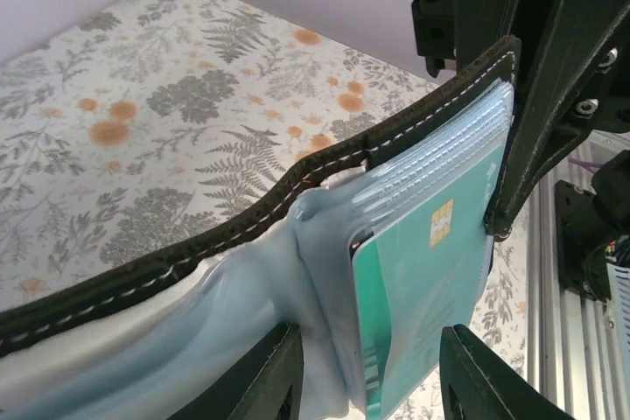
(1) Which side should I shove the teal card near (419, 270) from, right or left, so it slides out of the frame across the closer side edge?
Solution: left
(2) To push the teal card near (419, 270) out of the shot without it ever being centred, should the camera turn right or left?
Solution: left
